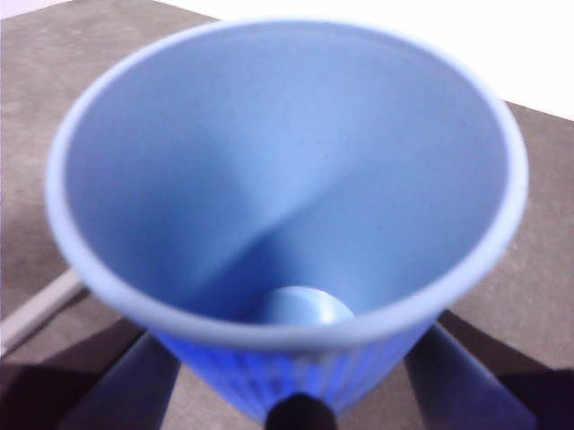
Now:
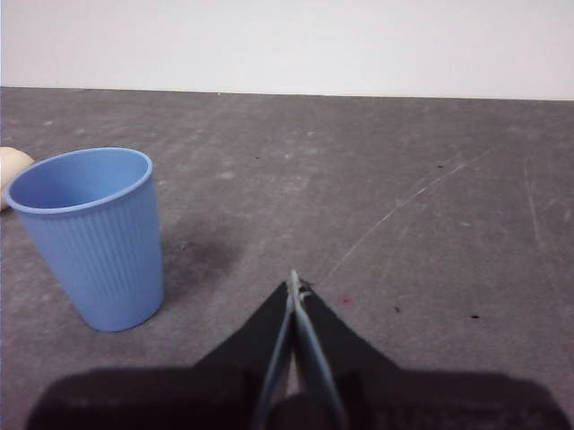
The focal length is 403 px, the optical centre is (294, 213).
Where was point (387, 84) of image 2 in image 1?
out of view
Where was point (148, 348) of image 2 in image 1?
out of view
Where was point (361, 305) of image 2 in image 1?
out of view
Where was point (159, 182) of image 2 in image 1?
hidden
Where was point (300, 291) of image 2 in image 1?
on the gripper
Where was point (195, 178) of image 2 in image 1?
hidden
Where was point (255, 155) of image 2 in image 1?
hidden
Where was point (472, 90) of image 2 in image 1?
out of view
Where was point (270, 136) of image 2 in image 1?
hidden
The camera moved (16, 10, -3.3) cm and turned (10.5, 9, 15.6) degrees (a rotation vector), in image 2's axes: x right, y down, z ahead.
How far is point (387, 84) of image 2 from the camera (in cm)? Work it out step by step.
Same point in image 1: out of view, so can't triangulate
Depth ~ 70.3 cm
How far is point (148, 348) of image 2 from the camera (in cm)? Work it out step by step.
Same point in image 1: out of view, so can't triangulate
Depth ~ 26.5 cm
